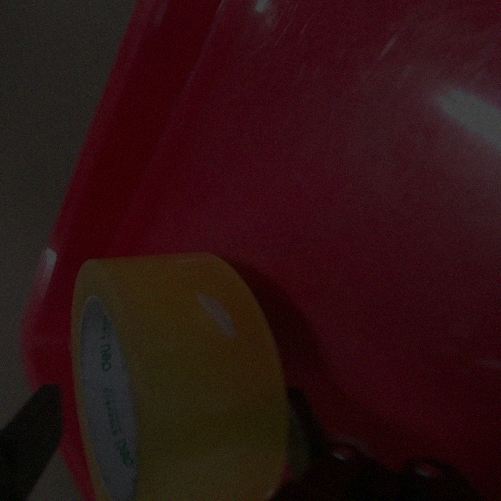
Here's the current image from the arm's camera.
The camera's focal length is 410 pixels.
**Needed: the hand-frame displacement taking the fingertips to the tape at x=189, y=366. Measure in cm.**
Right by 0.7 centimetres, up by 3.0 centimetres, back by 3.8 centimetres

